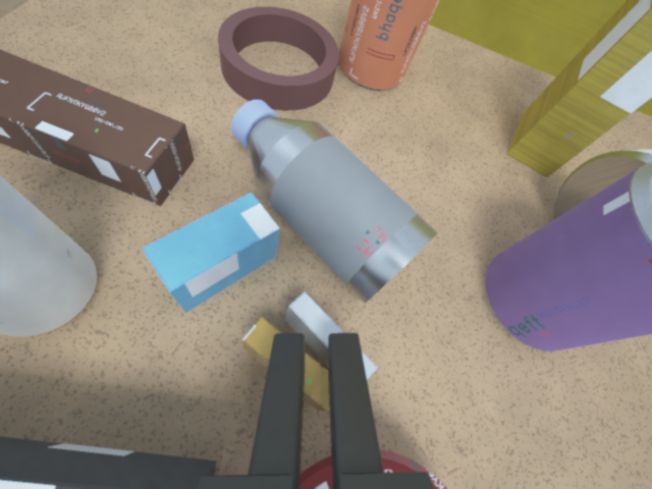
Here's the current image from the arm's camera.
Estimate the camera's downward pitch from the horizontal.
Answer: 62 deg.
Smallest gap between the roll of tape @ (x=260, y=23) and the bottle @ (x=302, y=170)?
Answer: 1.4 in.
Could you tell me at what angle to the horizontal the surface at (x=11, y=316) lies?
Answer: 90 deg.
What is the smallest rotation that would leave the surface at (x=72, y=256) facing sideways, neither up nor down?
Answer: 0 deg.
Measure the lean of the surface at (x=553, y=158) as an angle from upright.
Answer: 0 deg.
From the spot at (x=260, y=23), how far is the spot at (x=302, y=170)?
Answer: 7.5 in.
